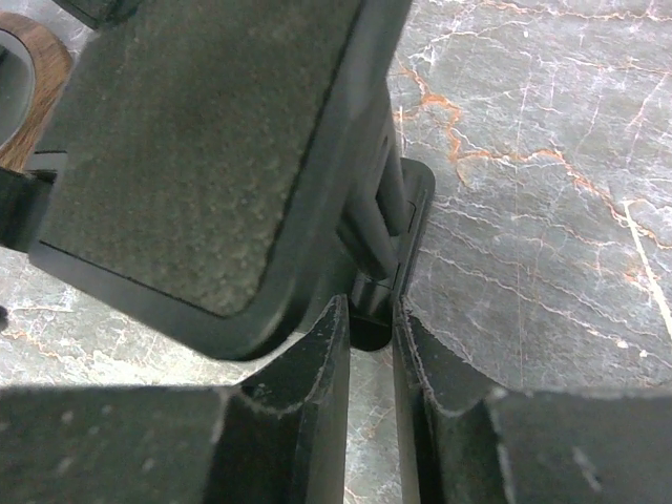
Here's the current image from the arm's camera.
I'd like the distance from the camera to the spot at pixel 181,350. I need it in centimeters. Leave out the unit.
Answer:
17.5
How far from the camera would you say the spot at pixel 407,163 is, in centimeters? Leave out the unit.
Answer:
16.8
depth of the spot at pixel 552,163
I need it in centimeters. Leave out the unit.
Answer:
15.9
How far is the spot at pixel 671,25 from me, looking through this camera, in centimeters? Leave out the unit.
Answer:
16.0
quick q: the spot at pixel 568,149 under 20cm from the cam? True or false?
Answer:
True.
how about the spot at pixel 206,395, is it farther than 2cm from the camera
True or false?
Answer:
True.
